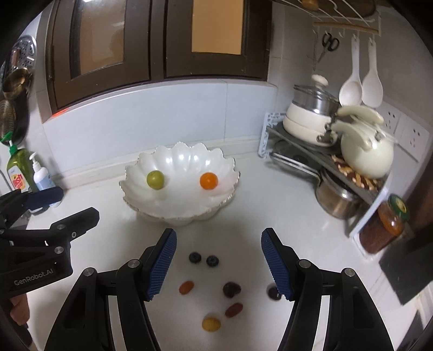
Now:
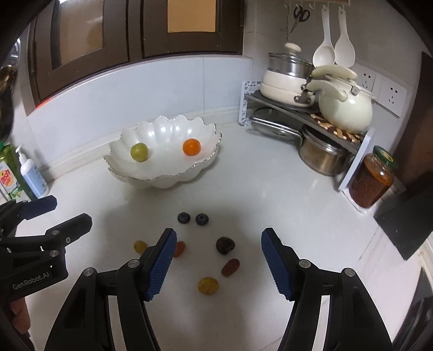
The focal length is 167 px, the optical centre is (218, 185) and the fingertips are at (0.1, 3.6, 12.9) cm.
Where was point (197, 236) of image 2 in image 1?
[206, 276]
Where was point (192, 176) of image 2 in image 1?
[208, 216]
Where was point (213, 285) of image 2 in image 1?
[215, 324]
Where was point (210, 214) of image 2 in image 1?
[220, 256]
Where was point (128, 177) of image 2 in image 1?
[143, 211]
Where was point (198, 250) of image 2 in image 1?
[205, 291]
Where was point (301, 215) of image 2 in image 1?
[309, 253]
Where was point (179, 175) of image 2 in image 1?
[194, 216]
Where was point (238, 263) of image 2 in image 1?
[241, 307]
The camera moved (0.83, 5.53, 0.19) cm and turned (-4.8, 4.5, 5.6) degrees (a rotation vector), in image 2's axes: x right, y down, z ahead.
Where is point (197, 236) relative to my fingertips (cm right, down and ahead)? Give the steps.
Same point in image 1: (206, 276)
Lens distortion: too large to triangulate
Depth by eye: about 27.1 cm
Right of the camera: about -3.6 cm
Down from the camera: about 8.6 cm
Offset = (right, down, depth) - fingertips = (-3.6, 8.6, 27.1) - (0.1, 3.6, 12.9) = (-3.7, 5.0, 14.2) cm
Between the fingers? no
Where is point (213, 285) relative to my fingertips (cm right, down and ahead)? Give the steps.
Same point in image 1: (215, 324)
Lens distortion: too large to triangulate
Depth by eye: about 19.5 cm
Right of the camera: about -0.8 cm
Down from the camera: about 13.5 cm
Offset = (right, down, depth) - fingertips = (-0.8, 13.5, 19.5) - (0.1, 3.6, 12.9) = (-0.9, 9.9, 6.6) cm
Between the fingers? no
